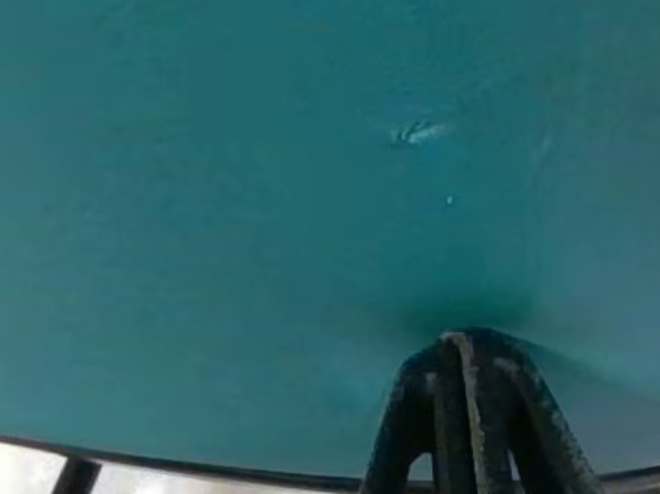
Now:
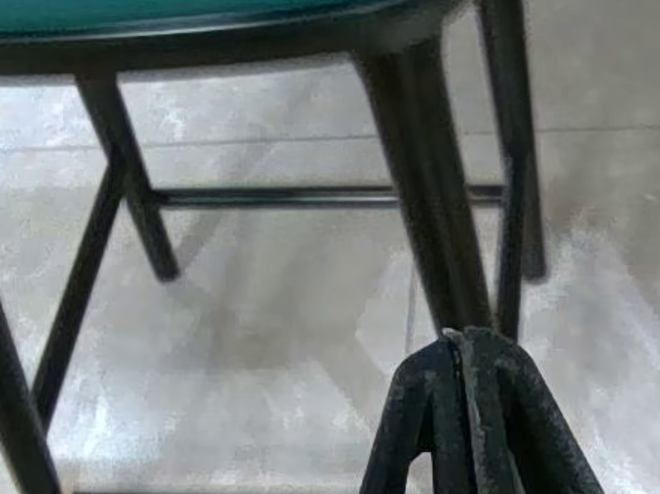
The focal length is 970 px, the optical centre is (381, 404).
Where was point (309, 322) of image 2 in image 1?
hidden
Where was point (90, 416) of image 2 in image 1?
hidden
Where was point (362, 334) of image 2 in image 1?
hidden
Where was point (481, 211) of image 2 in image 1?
hidden
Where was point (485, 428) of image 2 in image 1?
on the gripper
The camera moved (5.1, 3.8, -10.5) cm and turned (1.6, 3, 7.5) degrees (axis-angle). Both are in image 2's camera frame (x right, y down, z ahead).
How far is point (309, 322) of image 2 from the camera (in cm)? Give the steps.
Same point in image 1: hidden, so can't triangulate
Depth by eye ≈ 100.3 cm
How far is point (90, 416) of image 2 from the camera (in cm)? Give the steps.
Same point in image 1: hidden, so can't triangulate
Depth by eye ≈ 96.5 cm
